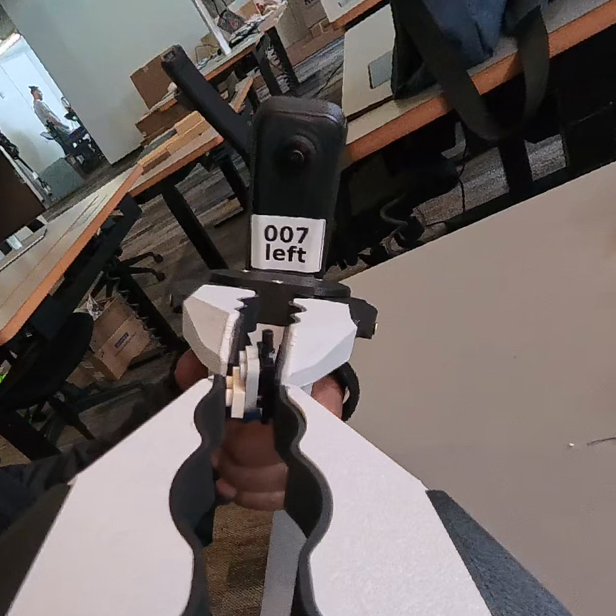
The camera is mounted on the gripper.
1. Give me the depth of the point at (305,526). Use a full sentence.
The camera sees the point at (305,526) at a depth of 0.102 m.
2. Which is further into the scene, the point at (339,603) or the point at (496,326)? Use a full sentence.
Comparing how far the point at (339,603) and the point at (496,326) are from the camera, the farther is the point at (496,326).
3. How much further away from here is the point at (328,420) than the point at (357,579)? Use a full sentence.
The difference in camera distance, the point at (328,420) minus the point at (357,579), is 0.042 m.
